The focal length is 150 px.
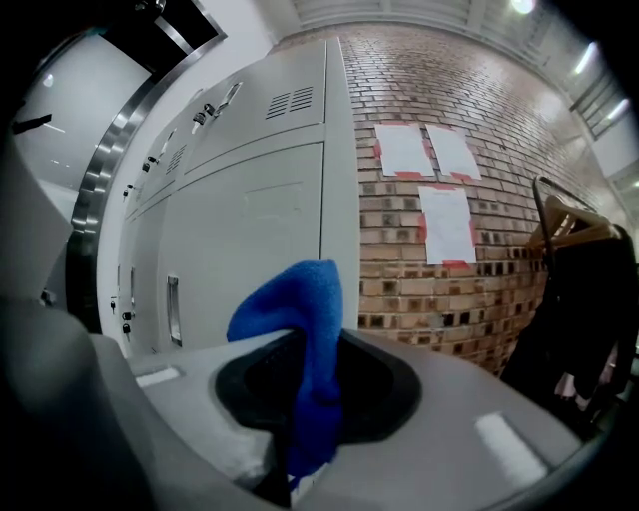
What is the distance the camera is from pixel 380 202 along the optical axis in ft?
1.758

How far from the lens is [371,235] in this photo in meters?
0.533

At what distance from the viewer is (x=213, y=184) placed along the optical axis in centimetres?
16.9

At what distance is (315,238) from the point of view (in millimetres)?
123

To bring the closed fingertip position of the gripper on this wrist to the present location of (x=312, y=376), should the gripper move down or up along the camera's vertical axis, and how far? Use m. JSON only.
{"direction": "down", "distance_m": 0.038}

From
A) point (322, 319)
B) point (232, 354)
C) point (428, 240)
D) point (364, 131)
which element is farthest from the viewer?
point (364, 131)

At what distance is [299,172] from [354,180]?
0.180 ft

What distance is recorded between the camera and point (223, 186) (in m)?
0.162

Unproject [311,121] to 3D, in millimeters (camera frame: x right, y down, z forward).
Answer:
(-11, -155, 141)

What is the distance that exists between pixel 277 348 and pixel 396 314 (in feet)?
1.724

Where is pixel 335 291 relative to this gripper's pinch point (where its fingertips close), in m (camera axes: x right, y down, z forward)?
(0.018, -0.026, 0.002)

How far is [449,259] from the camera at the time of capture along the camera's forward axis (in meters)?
0.449

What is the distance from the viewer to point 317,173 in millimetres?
129

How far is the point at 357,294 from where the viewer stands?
0.109 meters

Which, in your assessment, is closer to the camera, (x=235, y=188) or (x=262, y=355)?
(x=262, y=355)

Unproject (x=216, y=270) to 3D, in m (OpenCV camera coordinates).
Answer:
(-0.118, 0.019, 0.150)

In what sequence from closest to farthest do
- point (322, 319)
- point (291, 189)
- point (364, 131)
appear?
point (322, 319)
point (291, 189)
point (364, 131)

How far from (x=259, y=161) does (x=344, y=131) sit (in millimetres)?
100

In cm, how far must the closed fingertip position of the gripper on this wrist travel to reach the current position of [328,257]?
5.3

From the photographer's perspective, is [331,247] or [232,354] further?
[331,247]

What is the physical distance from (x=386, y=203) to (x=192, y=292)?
61.1 cm

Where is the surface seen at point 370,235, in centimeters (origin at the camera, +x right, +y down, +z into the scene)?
(18.3, -7.2, 53.4)

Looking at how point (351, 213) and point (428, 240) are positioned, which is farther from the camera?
point (428, 240)

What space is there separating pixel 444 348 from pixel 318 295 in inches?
25.53

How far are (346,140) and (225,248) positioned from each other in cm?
16.9

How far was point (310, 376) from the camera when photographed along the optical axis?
3.70 inches

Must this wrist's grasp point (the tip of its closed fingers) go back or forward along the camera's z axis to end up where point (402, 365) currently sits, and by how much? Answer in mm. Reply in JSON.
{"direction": "back", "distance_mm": 50}
